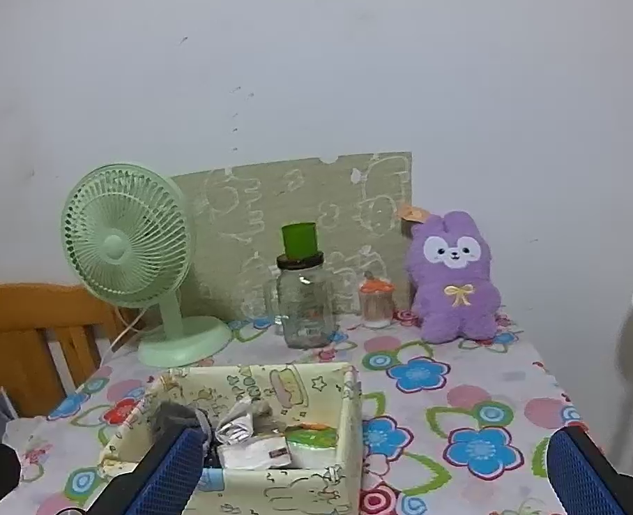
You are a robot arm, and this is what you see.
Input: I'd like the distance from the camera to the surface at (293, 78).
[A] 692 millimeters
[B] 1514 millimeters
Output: A
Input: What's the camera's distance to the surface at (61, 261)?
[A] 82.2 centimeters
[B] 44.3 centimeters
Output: A
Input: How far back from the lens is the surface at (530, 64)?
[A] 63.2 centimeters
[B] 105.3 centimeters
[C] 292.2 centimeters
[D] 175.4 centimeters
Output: A
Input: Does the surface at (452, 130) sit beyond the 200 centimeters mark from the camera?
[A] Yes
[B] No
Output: B
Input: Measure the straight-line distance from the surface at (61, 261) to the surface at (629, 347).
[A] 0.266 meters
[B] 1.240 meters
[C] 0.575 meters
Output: B
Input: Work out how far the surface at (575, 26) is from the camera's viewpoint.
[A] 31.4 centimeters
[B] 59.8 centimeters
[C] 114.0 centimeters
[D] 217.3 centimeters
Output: B
